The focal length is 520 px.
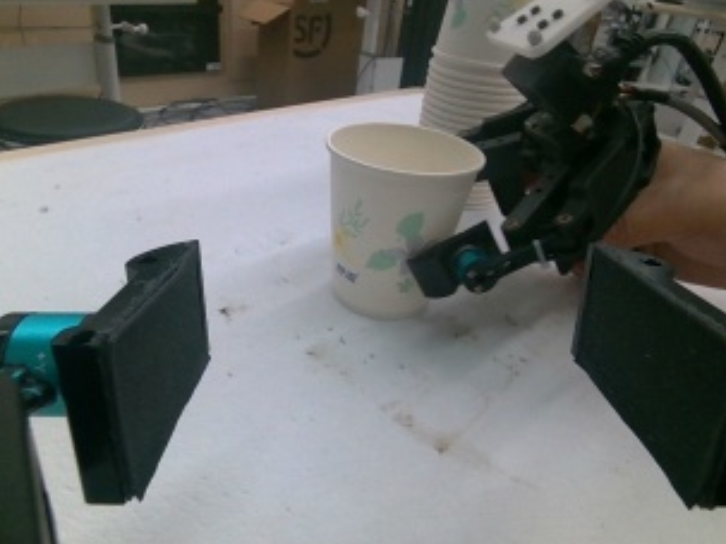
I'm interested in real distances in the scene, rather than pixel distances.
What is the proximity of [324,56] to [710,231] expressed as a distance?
2527 millimetres

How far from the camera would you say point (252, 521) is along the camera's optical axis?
0.16 metres

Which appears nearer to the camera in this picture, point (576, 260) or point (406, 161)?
point (576, 260)

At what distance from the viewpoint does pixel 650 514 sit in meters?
0.19

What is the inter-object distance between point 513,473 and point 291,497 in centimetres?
8.2

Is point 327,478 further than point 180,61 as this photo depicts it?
No

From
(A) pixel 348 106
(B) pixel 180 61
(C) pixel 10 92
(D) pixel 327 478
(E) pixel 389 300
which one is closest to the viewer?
(D) pixel 327 478

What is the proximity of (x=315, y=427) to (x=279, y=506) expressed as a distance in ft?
0.12

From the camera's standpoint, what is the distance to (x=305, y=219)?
0.34 m

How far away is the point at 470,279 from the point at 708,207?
114mm

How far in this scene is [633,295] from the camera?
91 millimetres

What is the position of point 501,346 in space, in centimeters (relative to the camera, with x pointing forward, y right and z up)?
(25.6, 6.7, -3.6)

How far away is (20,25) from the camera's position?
1.76m

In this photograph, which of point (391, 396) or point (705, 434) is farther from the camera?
point (391, 396)

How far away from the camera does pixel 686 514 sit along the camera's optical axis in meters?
0.19

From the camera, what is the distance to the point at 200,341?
99 millimetres

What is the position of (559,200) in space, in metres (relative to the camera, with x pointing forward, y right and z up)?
(0.231, 0.086, 0.032)

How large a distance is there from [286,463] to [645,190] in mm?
195

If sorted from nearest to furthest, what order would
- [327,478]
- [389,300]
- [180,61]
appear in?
[327,478] < [389,300] < [180,61]

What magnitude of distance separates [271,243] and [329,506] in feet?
0.58

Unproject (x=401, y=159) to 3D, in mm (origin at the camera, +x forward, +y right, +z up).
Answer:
(272, 20, 59)

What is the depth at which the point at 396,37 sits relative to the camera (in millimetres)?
2465

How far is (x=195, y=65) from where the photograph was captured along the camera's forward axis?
8.602 feet
